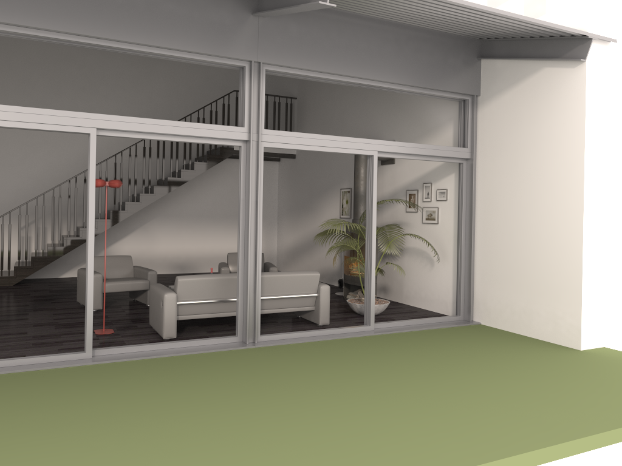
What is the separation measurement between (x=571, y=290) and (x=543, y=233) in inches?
28.4

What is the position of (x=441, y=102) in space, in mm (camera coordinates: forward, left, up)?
(7978, -1931, 1622)

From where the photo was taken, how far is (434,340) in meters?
6.23

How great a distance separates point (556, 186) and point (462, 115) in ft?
5.70

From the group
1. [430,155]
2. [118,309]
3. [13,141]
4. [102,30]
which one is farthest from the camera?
[13,141]

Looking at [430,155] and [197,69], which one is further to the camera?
[197,69]

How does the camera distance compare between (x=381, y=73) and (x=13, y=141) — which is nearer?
(x=381, y=73)

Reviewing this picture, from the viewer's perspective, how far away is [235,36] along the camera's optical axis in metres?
5.70

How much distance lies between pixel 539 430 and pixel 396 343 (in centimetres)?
244

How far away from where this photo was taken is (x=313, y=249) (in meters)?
11.6

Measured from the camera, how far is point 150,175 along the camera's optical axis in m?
11.0

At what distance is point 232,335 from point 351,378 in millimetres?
1705

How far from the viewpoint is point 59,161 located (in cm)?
1109

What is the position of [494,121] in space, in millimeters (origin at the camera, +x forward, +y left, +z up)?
(7048, -2398, 1187)

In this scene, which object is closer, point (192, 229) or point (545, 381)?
point (545, 381)

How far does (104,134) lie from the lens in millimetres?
5238

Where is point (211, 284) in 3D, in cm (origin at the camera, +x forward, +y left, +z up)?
(617, 114, -83)

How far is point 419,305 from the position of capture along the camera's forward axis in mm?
8351

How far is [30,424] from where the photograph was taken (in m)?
3.60

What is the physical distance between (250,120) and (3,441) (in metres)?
3.67

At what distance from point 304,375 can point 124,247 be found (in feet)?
26.3

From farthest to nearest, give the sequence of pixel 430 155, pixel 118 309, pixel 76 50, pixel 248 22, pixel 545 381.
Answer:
pixel 76 50
pixel 118 309
pixel 430 155
pixel 248 22
pixel 545 381

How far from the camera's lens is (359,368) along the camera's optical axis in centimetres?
503
